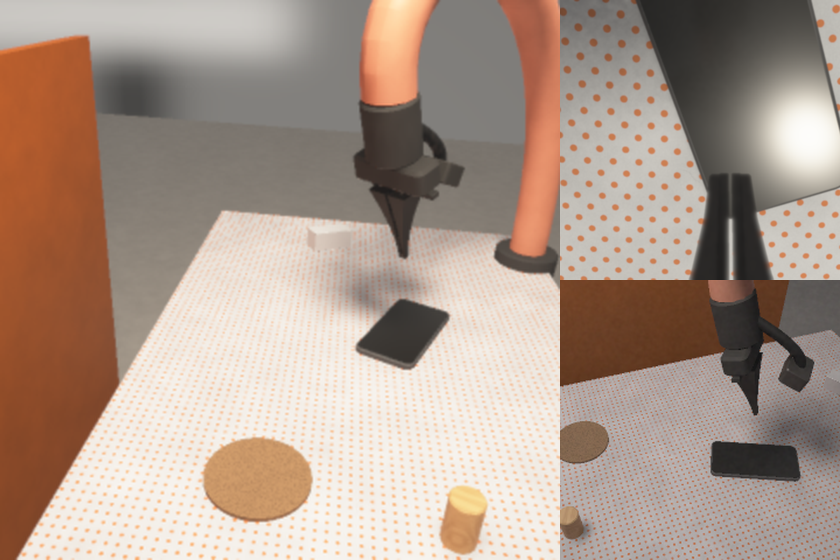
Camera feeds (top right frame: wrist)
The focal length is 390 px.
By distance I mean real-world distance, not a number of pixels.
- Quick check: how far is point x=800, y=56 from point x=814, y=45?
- 0.3 in.
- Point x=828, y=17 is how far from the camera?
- 6.6 in.
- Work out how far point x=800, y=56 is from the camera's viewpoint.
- 6.5 in.
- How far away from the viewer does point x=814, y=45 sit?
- 6.4 in.
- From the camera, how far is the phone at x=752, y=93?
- 6.7 in.
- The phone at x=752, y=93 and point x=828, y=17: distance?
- 1.8 in.
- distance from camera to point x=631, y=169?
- 7.7 in.
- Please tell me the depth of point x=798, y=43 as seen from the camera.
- 6.4 in.
